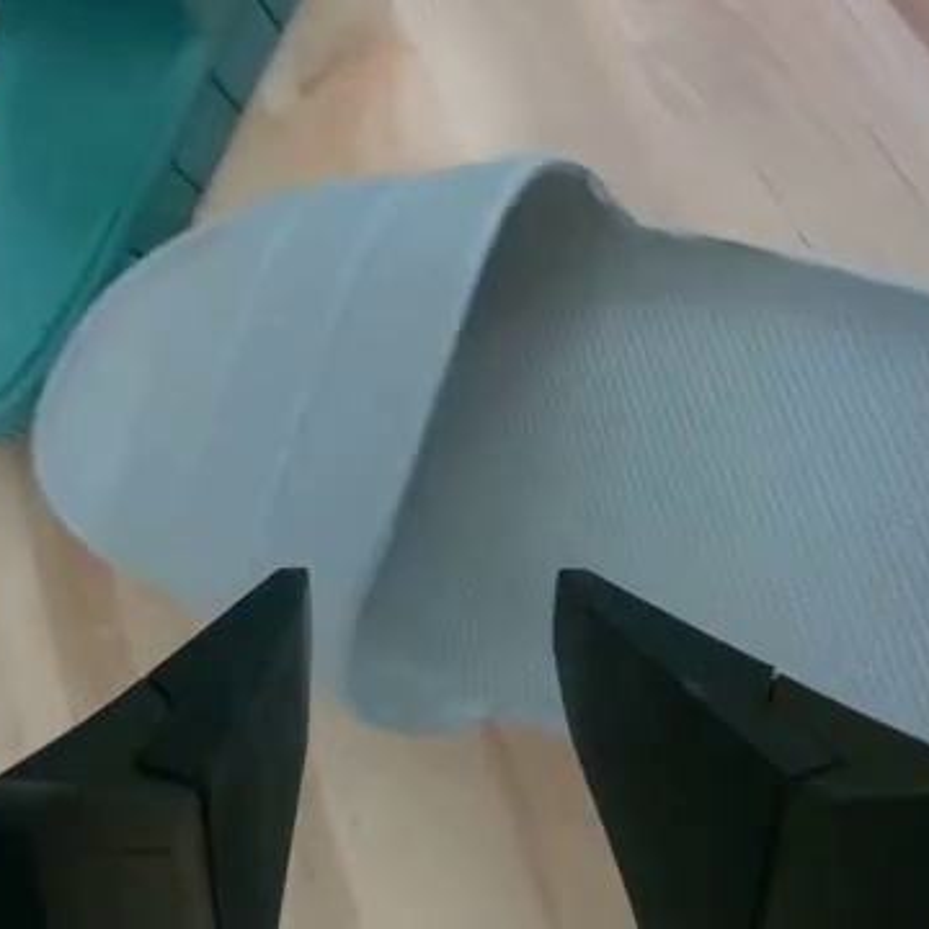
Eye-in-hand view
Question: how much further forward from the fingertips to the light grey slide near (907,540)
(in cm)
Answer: The axial distance from the jaws to the light grey slide near (907,540) is 3.7 cm.

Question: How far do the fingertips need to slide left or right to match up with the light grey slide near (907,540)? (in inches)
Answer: In the left-right direction, the light grey slide near (907,540) is displaced from the claw by 3.3 in right.

